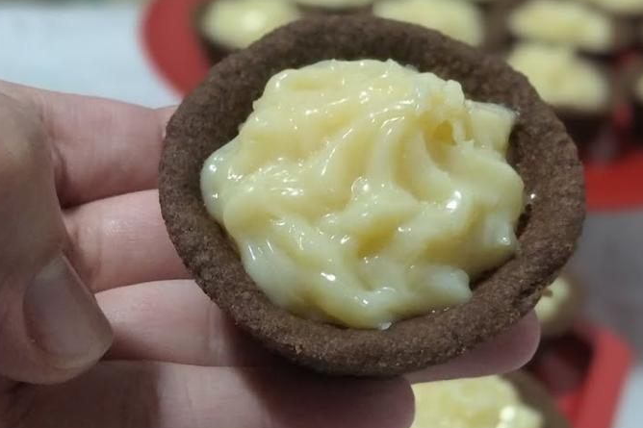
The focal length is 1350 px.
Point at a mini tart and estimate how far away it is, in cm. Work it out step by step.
Location: (409, 334)
Endpoints: (163, 161), (578, 233)
Size in the image = √((578 − 163)² + (233 − 161)²) = 421 px
Real size ≈ 6.1 cm
Depth = focal length × real size / size in the image = 1350 × 6.1 / 421 = 19.6 cm
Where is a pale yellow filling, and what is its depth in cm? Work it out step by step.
Location: (366, 191)
Endpoints: (202, 189), (521, 194)
Size in the image = √((521 − 202)² + (194 − 189)²) = 319 px
Real size ≈ 4.5 cm
Depth = focal length × real size / size in the image = 1350 × 4.5 / 319 = 19.0 cm
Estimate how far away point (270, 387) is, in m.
0.20
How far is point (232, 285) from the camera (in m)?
0.19
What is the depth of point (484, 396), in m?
0.27
